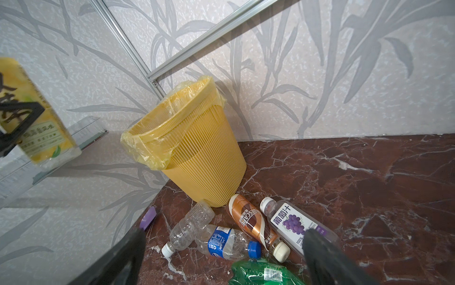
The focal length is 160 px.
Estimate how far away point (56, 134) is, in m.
0.292
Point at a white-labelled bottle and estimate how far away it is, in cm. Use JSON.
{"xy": [220, 241], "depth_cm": 36.8}
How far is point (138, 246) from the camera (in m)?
0.086
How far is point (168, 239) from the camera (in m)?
0.508
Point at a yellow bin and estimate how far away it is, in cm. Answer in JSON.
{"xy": [182, 140], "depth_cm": 36.0}
